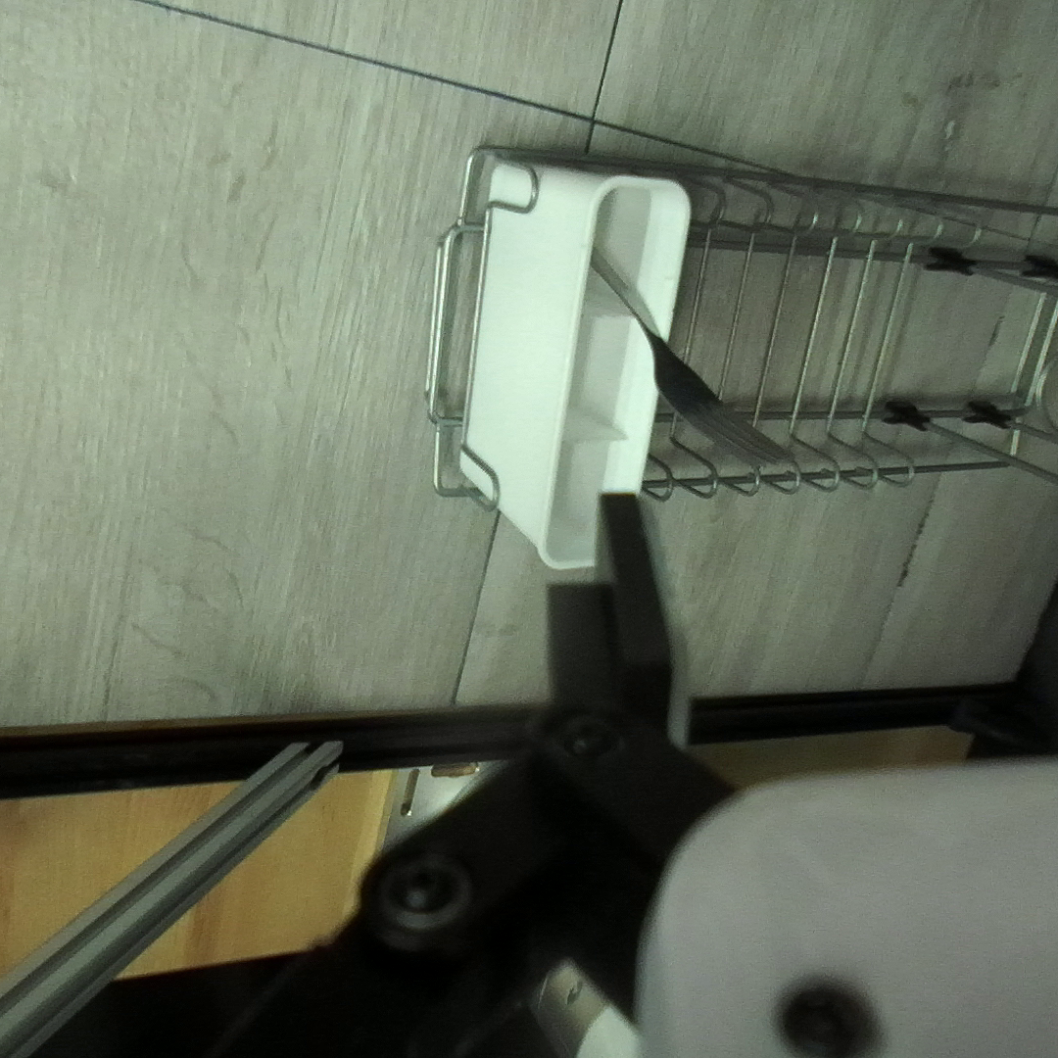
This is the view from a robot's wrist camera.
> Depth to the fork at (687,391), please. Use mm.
Looking through the camera, the fork at (687,391) is about 402mm away.
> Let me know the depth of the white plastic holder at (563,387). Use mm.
The depth of the white plastic holder at (563,387) is 399mm.
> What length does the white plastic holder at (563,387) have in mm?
The actual length of the white plastic holder at (563,387) is close to 152mm.
